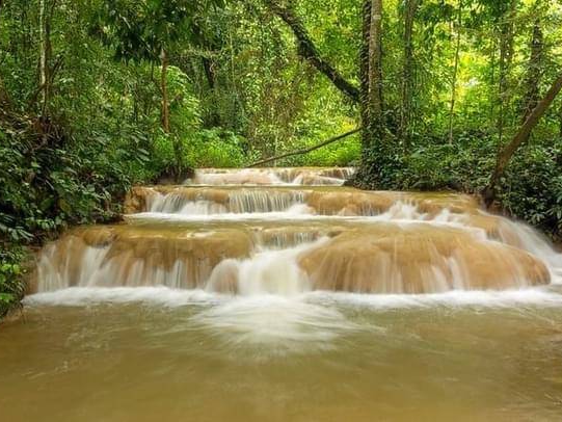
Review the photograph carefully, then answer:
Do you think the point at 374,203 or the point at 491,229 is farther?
the point at 374,203

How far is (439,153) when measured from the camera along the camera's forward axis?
31.0 ft

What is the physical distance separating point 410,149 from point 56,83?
22.4ft

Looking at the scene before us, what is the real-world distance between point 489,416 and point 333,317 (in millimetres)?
1914

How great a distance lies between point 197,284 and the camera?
526 cm

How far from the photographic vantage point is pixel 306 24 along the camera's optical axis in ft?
41.1

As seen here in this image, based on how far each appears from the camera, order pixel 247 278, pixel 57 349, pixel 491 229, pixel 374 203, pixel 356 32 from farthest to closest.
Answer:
pixel 356 32, pixel 374 203, pixel 491 229, pixel 247 278, pixel 57 349

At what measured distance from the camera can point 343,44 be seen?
12.0 m

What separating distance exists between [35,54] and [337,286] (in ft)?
16.2

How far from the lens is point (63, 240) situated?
5.64 m

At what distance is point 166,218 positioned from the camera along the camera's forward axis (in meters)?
7.47

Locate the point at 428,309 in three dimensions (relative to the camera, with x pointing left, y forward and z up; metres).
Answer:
(-1.40, 4.66, -0.93)

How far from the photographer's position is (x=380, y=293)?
16.9 feet

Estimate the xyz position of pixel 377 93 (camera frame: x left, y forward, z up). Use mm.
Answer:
(-1935, 9786, 2370)

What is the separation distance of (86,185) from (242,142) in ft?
33.7

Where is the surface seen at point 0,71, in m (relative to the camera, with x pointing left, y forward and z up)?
(3.27, 5.46, 1.63)

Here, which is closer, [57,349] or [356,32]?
[57,349]

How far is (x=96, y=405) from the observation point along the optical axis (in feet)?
8.67

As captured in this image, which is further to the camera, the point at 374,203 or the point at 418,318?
the point at 374,203

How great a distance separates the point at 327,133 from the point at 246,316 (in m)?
13.4

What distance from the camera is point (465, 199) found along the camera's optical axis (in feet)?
26.3

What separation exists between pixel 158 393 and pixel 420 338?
208cm

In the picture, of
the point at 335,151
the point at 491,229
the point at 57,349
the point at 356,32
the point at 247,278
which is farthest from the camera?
the point at 335,151
